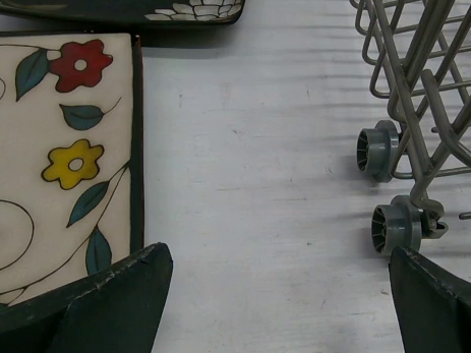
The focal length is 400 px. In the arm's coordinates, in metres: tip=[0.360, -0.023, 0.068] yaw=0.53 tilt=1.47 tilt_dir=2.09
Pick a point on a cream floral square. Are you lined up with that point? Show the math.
Cream floral square: pixel (46, 165)
Where the gripper would land, going straight down: (270, 309)
Error right in the image ≈ -0.129 m
Error up in the image ≈ 0.073 m
Image right, in the arm's axes = (cos(yaw), sin(yaw)) = (cos(0.53), sin(0.53)) = (0.863, 0.506)
Image up, in the arm's axes = (-sin(yaw), cos(yaw)) = (-0.506, 0.863)
Move = error right × image right + error up × image up = -0.129 × (0.863, 0.506) + 0.073 × (-0.506, 0.863) = (-0.148, -0.002) m
Target = tip + move = (0.360, -0.023) + (-0.148, -0.002) = (0.212, -0.025) m
Length of the move = √((-0.148)² + (-0.002)²) = 0.148 m
Lined up (within 0.02 m)? 0.148 ≥ 0.02, so no
